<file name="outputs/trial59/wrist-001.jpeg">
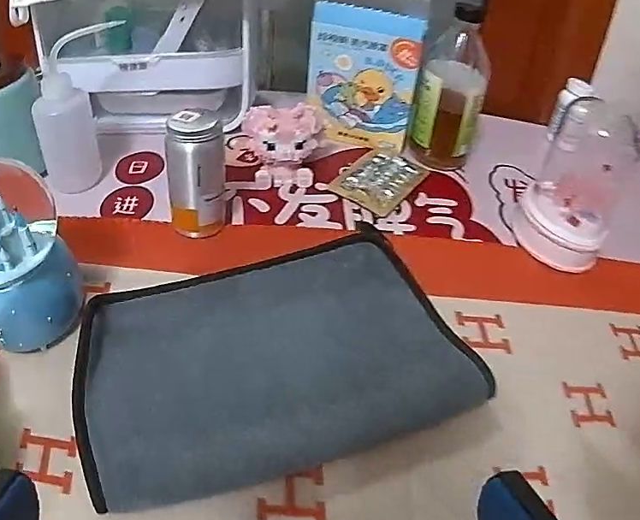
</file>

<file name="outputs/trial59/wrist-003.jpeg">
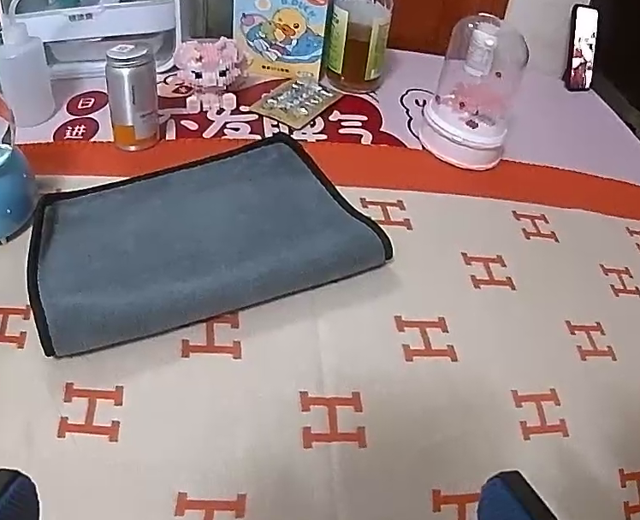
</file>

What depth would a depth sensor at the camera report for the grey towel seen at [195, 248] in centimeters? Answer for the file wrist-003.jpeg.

44.3 cm

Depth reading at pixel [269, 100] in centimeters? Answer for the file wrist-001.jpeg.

69.7 cm

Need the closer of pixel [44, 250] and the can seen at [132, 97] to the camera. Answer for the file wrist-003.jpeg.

pixel [44, 250]

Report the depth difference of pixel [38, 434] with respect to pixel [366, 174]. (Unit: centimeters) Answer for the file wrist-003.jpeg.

-24.4 cm

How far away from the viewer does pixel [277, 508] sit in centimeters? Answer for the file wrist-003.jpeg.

31.3 cm

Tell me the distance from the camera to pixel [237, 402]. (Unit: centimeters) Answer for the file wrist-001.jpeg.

35.6 cm

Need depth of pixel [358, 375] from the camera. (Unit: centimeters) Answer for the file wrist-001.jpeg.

38.0 cm

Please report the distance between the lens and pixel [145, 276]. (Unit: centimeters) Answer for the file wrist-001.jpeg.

44.0 cm

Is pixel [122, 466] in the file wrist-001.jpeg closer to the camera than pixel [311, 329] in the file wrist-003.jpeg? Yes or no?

yes

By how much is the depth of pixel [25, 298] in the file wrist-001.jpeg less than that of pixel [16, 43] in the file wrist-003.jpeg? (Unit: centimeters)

15.7 cm

